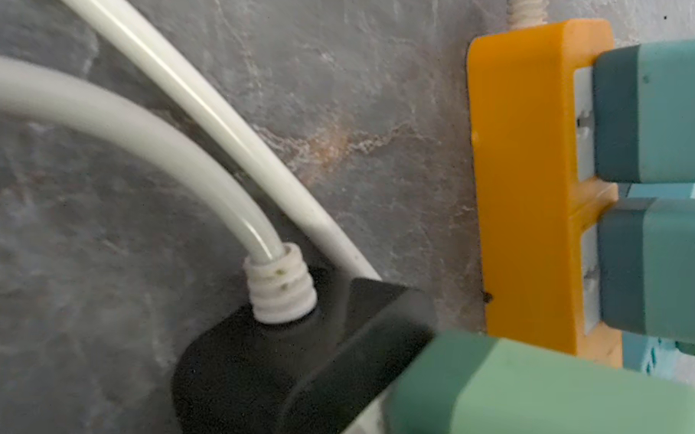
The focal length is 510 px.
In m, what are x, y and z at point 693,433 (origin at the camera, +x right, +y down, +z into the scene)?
(0.048, 0.028, 0.080)

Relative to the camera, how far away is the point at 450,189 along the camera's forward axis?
0.178m

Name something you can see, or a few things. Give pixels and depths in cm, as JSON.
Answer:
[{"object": "orange strip", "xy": [525, 183], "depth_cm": 17.9}]

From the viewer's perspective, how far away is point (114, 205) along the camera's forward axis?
8.9 cm

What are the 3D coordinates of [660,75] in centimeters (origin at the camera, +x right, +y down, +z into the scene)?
(9.3, -4.0, 16.9)

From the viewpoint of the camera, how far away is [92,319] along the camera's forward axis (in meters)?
0.088

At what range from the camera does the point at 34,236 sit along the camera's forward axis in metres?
0.079

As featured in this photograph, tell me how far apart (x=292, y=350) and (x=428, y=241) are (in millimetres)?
85

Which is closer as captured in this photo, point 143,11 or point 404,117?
point 143,11

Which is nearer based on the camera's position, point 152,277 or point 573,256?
point 152,277

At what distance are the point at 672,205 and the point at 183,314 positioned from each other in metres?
0.164

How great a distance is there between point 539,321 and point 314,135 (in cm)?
10.7

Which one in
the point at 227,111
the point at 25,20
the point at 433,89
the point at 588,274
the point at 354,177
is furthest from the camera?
the point at 588,274

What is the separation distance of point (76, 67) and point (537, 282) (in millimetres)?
156

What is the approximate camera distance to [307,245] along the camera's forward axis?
0.128 m

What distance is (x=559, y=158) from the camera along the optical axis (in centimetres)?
17.0

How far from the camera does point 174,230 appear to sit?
9.9 cm

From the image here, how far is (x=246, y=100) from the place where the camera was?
0.111 meters
